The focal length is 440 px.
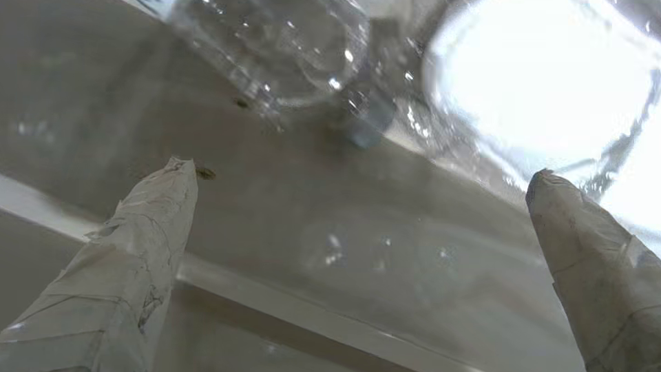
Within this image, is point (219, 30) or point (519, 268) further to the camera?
point (519, 268)

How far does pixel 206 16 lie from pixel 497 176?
177 millimetres

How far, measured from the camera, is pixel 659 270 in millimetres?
88

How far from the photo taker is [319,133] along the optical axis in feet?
0.80

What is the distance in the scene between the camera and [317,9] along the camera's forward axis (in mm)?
203

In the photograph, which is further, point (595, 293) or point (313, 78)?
point (313, 78)

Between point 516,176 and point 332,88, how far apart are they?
0.12m

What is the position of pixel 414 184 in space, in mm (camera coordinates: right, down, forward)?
(49, -1, 260)

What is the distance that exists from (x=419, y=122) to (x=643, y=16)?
10.8 centimetres

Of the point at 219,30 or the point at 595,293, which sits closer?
the point at 595,293

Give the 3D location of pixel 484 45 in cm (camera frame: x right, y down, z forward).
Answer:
(7.4, -6.7, 21.5)

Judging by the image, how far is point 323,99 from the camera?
227 mm

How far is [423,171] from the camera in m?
0.26

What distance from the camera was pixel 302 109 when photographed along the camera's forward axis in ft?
0.76

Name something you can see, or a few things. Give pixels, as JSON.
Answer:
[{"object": "bagged slipper", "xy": [546, 69]}]

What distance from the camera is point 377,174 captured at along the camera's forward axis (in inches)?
10.05

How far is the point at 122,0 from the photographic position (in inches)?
9.03
